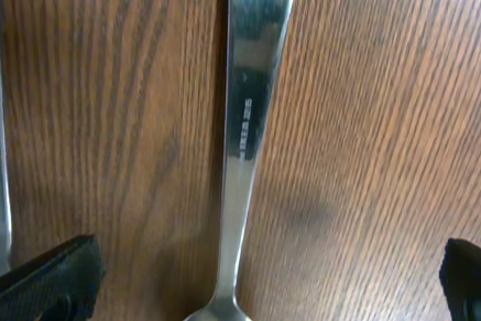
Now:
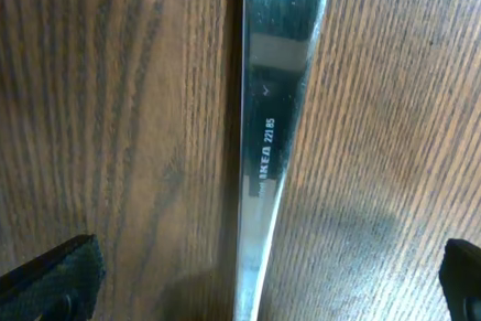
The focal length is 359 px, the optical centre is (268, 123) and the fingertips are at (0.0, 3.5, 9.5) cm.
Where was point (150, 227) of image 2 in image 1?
[150, 194]
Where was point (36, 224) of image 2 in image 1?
[55, 190]
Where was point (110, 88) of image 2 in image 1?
[123, 75]
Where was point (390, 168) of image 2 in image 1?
[346, 146]
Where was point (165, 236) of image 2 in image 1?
[162, 202]
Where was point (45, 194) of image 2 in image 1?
[64, 163]
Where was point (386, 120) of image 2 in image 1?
[342, 104]
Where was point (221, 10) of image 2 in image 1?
[212, 15]
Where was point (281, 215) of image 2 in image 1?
[258, 184]
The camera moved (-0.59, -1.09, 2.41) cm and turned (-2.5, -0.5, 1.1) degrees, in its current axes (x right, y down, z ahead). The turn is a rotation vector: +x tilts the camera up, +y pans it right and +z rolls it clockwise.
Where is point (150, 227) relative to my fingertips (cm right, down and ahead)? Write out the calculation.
In image 1: (150, 194)
Lens distortion: small
With the camera's turn undone = (150, 194) rotated by (2.5, 0.5, -1.1) degrees = (156, 180)
Parallax in y = 180 − 227 = -47 px
Pixels from centre = 180 − 123 = 57 px
Depth = (focal length × move down − pixels from centre × move ahead) ÷ parallax = (359 × (-1.09) − 57 × 2.41) ÷ (-47) = (-391.31 − 137.37) ÷ (-47) = -528.68 ÷ (-47) = 11.2 cm
Right of the camera = (x − centre x) × depth ÷ focal length = (150 − 268) × 11.2 ÷ 359 = -3.7 cm
Down from the camera = (y − centre y) × depth ÷ focal length = (227 − 123) × 11.2 ÷ 359 = 3.2 cm
From the fingertips = (right, down, depth) − fingertips = (-3.7, 3.2, 11.2) − (0.0, 3.5, 9.5) = (-3.7, -0.3, 1.7) cm
Would the fingertips close on that exact spot? no
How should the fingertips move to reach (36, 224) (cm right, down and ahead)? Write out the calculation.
In image 1: (55, 190)
Lens distortion: small
With the camera's turn undone = (55, 190) rotated by (2.5, 0.5, -1.1) degrees = (62, 178)
Parallax in y = 178 − 224 = -46 px
Pixels from centre = 178 − 123 = 55 px
Depth = (focal length × move down − pixels from centre × move ahead) ÷ parallax = (359 × (-1.09) − 55 × 2.41) ÷ (-46) = (-391.31 − 132.55) ÷ (-46) = -523.86 ÷ (-46) = 11.4 cm
Right of the camera ≈ -7.5 cm
Down from the camera ≈ 3.3 cm
From the fingertips = (right, down, depth) − fingertips = (-7.5, 3.3, 11.4) − (0.0, 3.5, 9.5) = (-7.5, -0.2, 1.9) cm
Would the fingertips close on that exact spot? no
